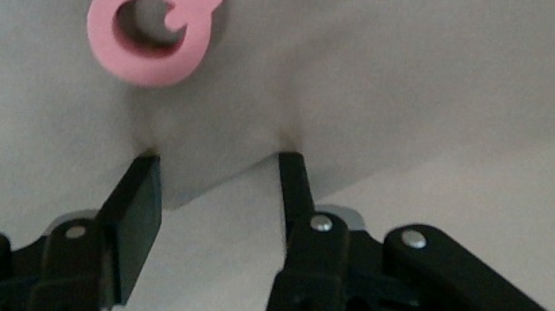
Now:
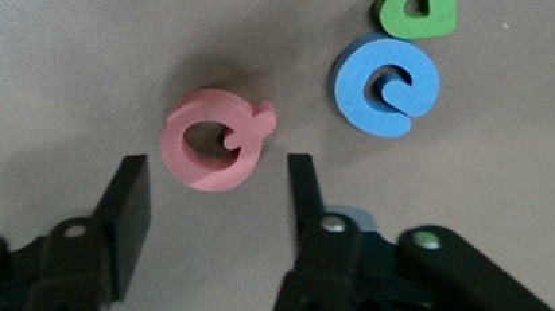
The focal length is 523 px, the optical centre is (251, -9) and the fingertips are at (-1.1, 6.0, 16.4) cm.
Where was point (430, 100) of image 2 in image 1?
out of view
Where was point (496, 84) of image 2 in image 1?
out of view
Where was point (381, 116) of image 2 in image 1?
out of view
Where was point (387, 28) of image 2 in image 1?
out of view
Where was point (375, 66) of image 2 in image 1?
out of view
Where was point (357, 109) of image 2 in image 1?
out of view
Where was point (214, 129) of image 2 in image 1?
[155, 12]
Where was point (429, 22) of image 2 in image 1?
out of view
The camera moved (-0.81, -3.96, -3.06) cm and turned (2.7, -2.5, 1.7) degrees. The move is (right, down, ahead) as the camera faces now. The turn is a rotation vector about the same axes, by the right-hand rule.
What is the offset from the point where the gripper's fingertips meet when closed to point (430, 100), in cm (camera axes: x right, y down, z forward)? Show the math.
Match in image 1: out of view, so can't triangulate
Depth: about 15.9 cm
Right of the camera = (x - centre x) * depth / focal length = (430 - 251) * 15.9 / 523 = 5.4 cm
Down from the camera = (y - centre y) * depth / focal length = (100 - (-9)) * 15.9 / 523 = 3.3 cm
From the fingertips = (right, down, depth) - fingertips = (5.4, 3.3, 15.9) - (-1.1, 6.0, 16.4) = (6.5, -2.7, -0.5) cm
Would the fingertips close on that exact spot? no
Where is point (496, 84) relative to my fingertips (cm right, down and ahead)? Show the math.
Match in image 1: out of view, so can't triangulate
Depth: about 16.5 cm
Right of the camera = (x - centre x) * depth / focal length = (496 - 251) * 16.5 / 523 = 7.7 cm
Down from the camera = (y - centre y) * depth / focal length = (84 - (-9)) * 16.5 / 523 = 2.9 cm
From the fingertips = (right, down, depth) - fingertips = (7.7, 2.9, 16.5) - (-1.1, 6.0, 16.4) = (8.8, -3.1, 0.1) cm
Would the fingertips close on that exact spot? no
